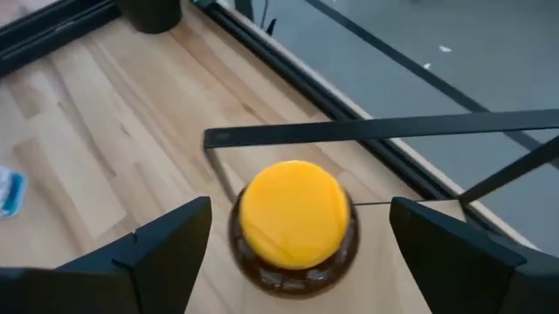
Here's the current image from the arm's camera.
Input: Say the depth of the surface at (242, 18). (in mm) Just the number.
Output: 419
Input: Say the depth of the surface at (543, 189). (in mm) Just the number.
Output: 1212
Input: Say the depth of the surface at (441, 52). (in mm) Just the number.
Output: 1518
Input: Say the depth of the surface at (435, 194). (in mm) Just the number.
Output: 289
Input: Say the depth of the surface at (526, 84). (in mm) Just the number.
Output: 1409
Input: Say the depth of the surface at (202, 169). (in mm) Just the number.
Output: 330
